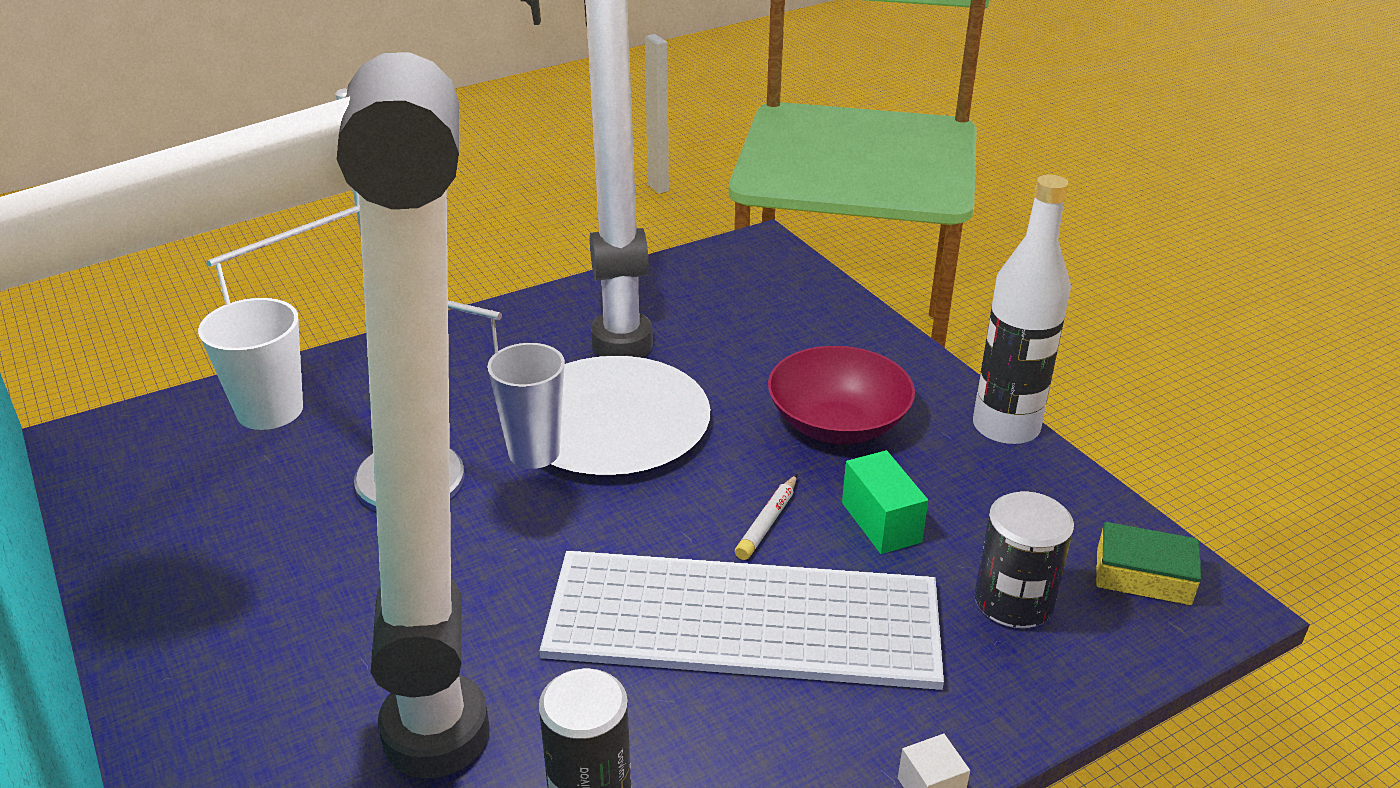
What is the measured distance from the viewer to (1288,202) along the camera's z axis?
10.466 feet

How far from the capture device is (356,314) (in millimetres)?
2732

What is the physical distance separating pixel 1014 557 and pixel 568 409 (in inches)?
21.53

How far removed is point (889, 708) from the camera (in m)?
1.073

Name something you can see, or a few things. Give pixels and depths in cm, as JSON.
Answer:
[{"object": "sponge", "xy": [1148, 563], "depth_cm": 116.7}, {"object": "can", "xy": [1023, 559], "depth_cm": 109.5}]

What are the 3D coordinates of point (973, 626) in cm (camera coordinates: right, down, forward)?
(25.4, 21.6, 115.1)

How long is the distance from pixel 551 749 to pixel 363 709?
0.232 m

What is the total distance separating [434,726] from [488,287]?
6.289 ft

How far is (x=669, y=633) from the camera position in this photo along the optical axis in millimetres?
1120

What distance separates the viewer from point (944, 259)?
2225 millimetres

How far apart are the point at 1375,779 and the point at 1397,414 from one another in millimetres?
962

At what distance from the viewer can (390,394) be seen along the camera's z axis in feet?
2.657

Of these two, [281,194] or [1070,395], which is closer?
[281,194]

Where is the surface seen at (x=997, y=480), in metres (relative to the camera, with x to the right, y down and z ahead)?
(0.317, 0.092, 1.322)

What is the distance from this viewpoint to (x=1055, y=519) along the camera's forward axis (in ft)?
3.633

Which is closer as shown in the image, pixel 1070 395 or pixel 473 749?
pixel 473 749

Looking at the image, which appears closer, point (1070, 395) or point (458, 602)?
point (458, 602)

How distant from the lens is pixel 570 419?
1.398 meters
